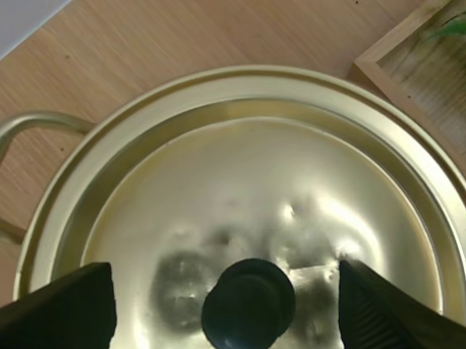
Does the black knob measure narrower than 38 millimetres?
yep
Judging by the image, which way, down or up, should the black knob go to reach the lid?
up
